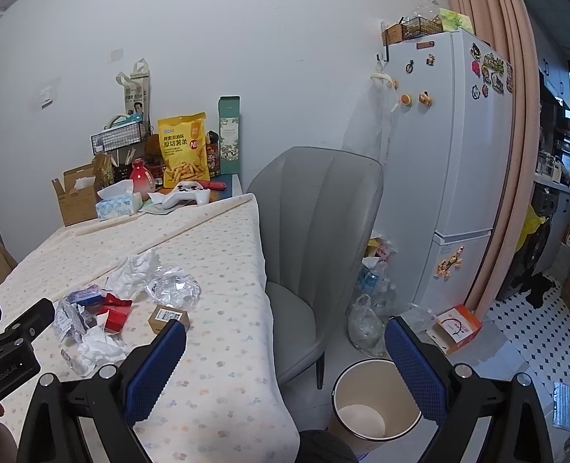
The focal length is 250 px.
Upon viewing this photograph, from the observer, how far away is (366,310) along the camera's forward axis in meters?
1.027

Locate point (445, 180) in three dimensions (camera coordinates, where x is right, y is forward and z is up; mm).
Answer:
(625, 825, 210)

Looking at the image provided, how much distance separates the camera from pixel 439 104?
2.486 ft

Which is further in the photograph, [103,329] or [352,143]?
[352,143]

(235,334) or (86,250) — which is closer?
(235,334)

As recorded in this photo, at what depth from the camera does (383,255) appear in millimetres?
1242

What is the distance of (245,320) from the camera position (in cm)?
31.9

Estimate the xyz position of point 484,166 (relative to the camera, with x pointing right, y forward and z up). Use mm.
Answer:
(832, 782, 288)

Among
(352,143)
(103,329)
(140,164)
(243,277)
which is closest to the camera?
(103,329)

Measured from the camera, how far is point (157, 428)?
0.167 m

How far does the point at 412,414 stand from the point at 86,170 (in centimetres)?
122.1

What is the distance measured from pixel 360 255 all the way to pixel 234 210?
0.356m

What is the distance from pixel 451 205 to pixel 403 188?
30.6cm

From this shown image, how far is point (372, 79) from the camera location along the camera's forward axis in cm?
106.3

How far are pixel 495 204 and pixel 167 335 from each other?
136.0 centimetres

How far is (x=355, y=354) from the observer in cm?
105.5

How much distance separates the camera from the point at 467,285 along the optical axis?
3.595 feet

